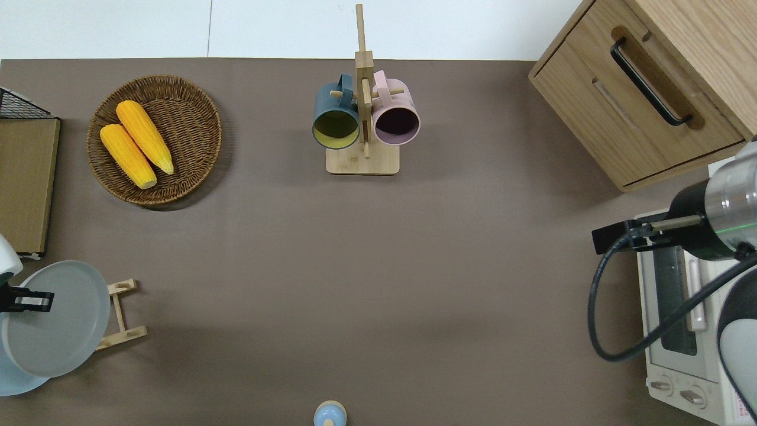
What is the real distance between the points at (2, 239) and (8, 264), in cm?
3.3
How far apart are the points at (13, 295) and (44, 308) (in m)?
0.039
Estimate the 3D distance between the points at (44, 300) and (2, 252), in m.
0.122
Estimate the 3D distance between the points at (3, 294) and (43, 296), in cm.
5.0
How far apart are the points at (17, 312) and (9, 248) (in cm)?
14.9
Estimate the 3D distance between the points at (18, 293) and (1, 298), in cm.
2.8
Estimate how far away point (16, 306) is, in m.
0.531
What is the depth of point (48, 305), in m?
0.558
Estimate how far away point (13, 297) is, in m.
0.527
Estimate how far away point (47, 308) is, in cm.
55.6
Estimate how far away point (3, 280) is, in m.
0.469
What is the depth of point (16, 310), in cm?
55.9
